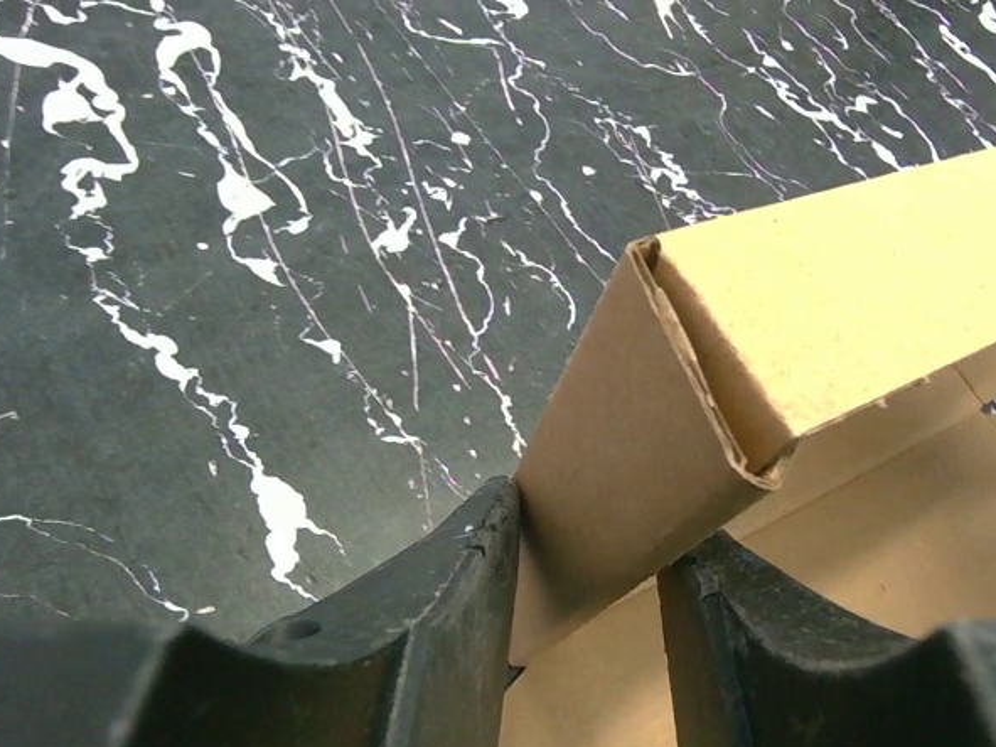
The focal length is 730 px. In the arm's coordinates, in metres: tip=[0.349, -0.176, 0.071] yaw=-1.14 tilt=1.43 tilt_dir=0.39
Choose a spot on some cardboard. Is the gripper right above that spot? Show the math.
Cardboard: pixel (806, 302)
Spot straight below the gripper: (585, 498)
Error right in the image ≈ 0.009 m
Error up in the image ≈ -0.005 m (as if seen from straight overhead; perspective puts the point's pixel above the landing spot)
Image right, in the arm's axes = (cos(yaw), sin(yaw)) = (cos(-1.14), sin(-1.14)) = (0.418, -0.909)
Image up, in the arm's axes = (-sin(yaw), cos(yaw)) = (0.909, 0.418)
Move = error right * image right + error up * image up = 0.009 * (0.418, -0.909) + (-0.005) * (0.909, 0.418) = (-0.001, -0.010) m
New position = tip + move = (0.349, -0.176) + (-0.001, -0.010) = (0.348, -0.186) m
Distance to move = sqrt((-0.001)^2 + (-0.010)^2) = 0.010 m
Lined up (within 0.02 m)? 0.010 < 0.02, so yes
